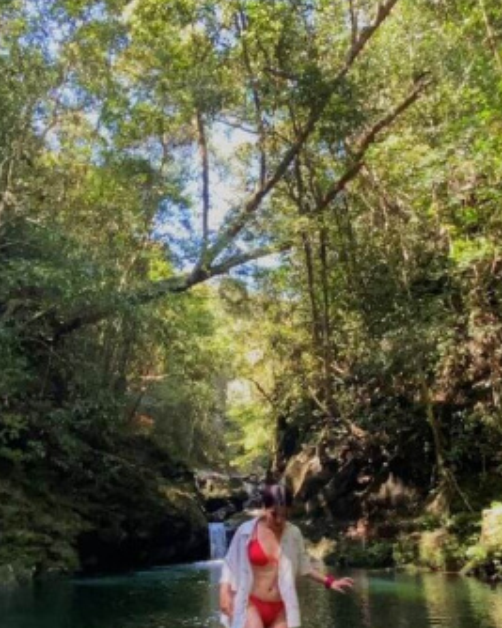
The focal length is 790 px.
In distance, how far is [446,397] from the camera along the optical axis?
24173mm

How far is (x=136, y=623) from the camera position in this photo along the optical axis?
475 inches

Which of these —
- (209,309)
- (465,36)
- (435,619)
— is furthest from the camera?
(209,309)

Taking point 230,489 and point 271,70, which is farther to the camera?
point 230,489

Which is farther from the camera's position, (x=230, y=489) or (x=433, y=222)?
(x=230, y=489)

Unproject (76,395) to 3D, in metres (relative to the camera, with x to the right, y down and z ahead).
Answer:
(-5.51, 2.59, 24.84)

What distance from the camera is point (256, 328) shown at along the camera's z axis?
32.4m

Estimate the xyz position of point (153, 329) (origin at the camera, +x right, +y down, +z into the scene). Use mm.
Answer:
(-3707, 618, 29904)

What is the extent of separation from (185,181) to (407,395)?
11.2m

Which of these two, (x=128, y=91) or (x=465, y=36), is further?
(x=128, y=91)

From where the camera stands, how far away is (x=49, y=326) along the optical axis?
75.8 feet

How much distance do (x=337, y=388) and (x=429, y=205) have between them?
7.65m

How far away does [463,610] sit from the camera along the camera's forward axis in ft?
41.0

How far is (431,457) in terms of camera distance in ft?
80.8

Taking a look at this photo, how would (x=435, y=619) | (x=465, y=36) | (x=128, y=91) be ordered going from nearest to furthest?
1. (x=435, y=619)
2. (x=465, y=36)
3. (x=128, y=91)

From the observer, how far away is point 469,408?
76.9 ft

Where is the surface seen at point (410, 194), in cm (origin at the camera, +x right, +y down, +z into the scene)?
(457, -340, 2243)

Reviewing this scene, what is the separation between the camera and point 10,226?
2299 cm

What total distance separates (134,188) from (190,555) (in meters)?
13.1

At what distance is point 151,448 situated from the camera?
1163 inches

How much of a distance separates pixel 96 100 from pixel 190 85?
4.04 meters

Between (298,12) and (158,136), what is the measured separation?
7.07 metres

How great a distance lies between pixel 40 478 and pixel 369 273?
38.8 feet
